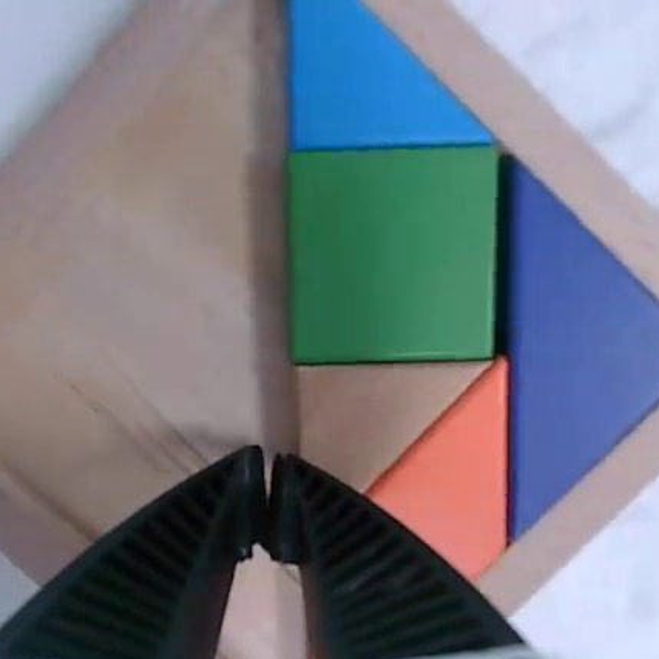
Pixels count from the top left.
To put the wooden tray at (82, 346) where the green square is, should it go right or left in the photo?
A. right
B. left
Answer: A
Against the orange triangle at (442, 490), is the wooden tray at (82, 346) positioned right or left in this shot?
A. left
B. right
Answer: A
Does the green square exceed the width that fits between gripper fingers opened to 50 mm?
A. Yes
B. No
Answer: B
Which way does the green square have to go in the picture to reach the orange triangle? Up or down?
A. up
B. down
Answer: B
For the wooden tray at (82, 346) to reach the green square, which vertical direction in the image does it need to move?
A. down
B. up
Answer: B
